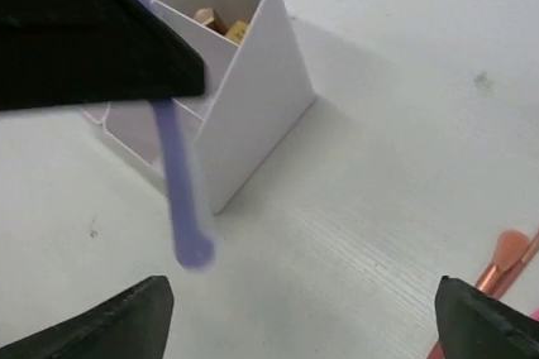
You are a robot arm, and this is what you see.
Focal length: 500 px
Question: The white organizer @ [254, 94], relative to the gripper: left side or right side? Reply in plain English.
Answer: Relative to the gripper, the white organizer @ [254, 94] is on the left.

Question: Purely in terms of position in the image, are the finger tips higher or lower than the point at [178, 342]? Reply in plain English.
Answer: In the image, the finger tips appear higher than the point at [178, 342].

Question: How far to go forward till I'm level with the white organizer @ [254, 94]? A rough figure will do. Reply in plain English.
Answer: The along-axis distance from the fingertips to the white organizer @ [254, 94] works out to 22 cm.

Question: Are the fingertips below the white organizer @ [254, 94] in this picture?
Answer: Yes.

